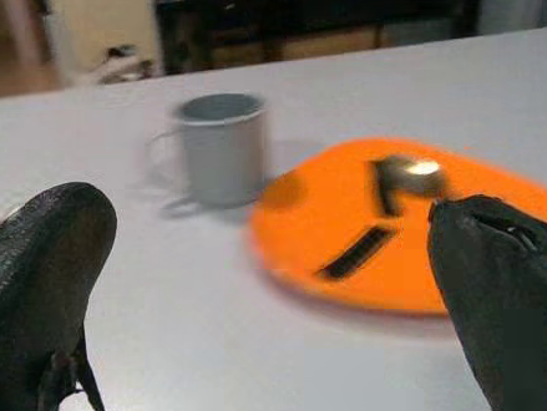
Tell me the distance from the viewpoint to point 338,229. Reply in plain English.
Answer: Looks like 14.7 inches.
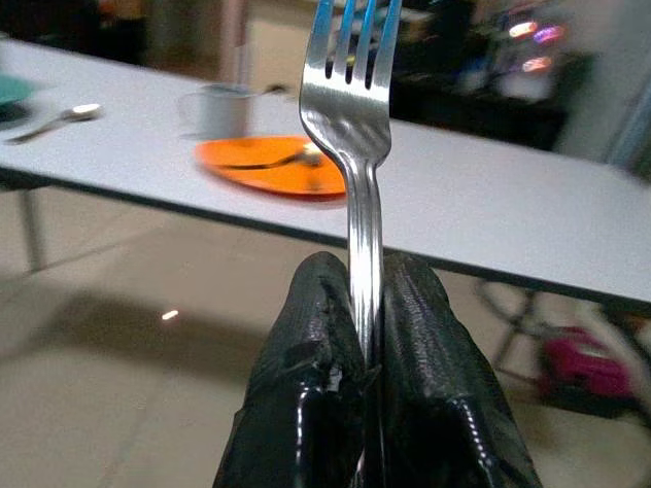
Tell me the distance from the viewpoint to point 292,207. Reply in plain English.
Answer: Looks like 18.5 inches.
